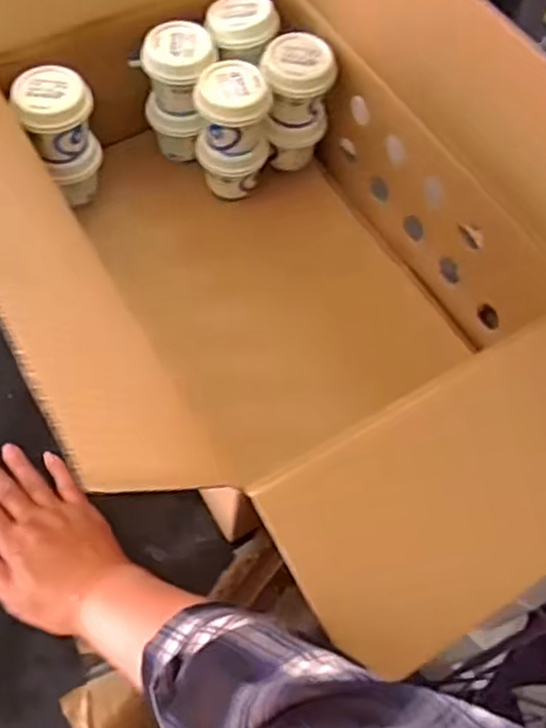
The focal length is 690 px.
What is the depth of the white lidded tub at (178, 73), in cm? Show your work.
Edges: (178, 20), (178, 115)
Real size ~ 9.4 cm
Apparent size = 115 - 20 = 95 px
Distance from the camera = focal length * real size / apparent size = 690 * 9.4 / 95 = 68.3 cm
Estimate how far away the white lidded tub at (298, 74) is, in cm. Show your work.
Edges: (296, 31), (296, 127)
Real size ~ 9.3 cm
Apparent size = 127 - 31 = 96 px
Distance from the camera = focal length * real size / apparent size = 690 * 9.3 / 96 = 66.8 cm
